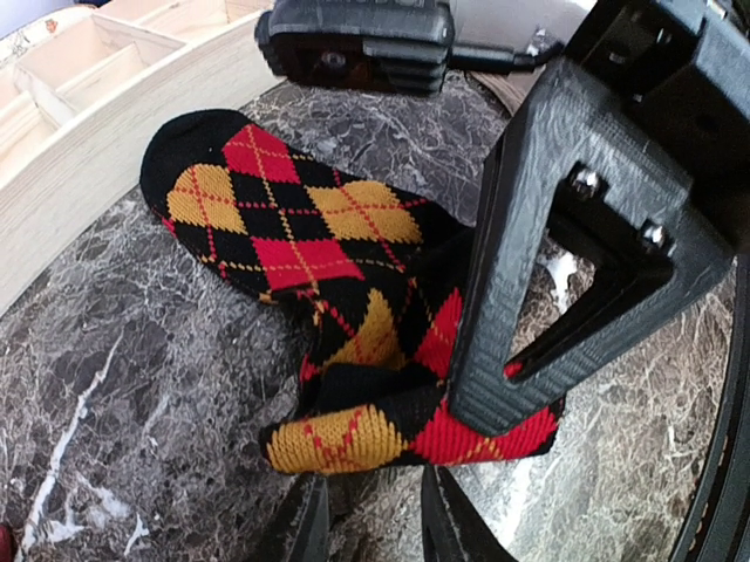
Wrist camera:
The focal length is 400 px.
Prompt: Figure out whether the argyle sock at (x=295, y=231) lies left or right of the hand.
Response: Left

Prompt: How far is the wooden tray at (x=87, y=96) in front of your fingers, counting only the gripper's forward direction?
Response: 156 millimetres

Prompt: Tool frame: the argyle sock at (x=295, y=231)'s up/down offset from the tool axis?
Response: Up: 38 millimetres

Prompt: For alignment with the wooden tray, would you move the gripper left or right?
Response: Left

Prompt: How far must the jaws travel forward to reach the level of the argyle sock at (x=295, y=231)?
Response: 101 millimetres

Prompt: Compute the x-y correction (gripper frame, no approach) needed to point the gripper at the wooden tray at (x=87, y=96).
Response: Left: 176 millimetres, then up: 116 millimetres

